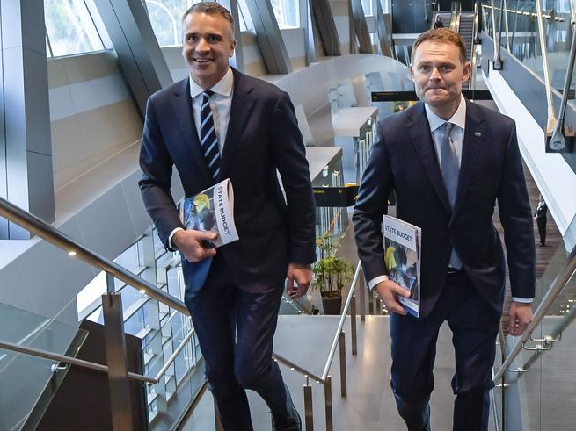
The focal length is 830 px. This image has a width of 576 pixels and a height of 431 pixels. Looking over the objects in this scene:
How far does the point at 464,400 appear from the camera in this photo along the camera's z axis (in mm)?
2921

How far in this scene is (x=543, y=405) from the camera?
160 inches

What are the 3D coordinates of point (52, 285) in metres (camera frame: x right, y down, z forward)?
(-2.67, 0.80, 9.78)

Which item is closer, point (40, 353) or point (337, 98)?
point (40, 353)

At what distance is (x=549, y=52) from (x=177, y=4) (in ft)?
38.6

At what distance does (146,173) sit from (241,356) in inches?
28.9

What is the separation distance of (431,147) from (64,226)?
8.27 meters

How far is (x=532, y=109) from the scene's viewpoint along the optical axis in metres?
7.55

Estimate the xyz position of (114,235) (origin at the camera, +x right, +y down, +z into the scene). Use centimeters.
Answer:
(-235, 27, 1158)

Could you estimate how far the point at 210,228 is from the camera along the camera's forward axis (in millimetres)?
2730

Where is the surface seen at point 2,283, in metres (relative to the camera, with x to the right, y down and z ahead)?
(-2.97, 0.71, 9.00)

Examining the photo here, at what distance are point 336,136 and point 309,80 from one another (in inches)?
126

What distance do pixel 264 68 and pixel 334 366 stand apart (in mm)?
14697

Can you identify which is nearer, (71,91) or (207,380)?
(207,380)

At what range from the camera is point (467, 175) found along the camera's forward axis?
2.61 meters

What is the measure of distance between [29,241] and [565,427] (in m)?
7.50

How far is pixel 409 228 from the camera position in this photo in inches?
100

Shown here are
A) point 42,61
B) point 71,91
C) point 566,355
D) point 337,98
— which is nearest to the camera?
point 566,355

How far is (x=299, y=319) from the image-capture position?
414 inches

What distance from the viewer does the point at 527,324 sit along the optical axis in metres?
2.79

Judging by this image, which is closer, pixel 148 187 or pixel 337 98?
pixel 148 187

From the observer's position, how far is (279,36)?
72.2ft

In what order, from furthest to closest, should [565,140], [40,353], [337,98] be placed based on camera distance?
1. [337,98]
2. [565,140]
3. [40,353]
